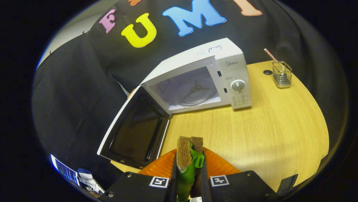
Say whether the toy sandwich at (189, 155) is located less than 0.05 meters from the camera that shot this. no
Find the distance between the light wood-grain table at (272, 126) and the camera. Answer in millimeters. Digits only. 247
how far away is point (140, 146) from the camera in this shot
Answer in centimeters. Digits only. 35.5
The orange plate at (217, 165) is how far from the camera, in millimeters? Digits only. 83
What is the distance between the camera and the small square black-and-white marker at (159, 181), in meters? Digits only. 0.057
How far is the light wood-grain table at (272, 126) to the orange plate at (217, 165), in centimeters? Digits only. 31.5
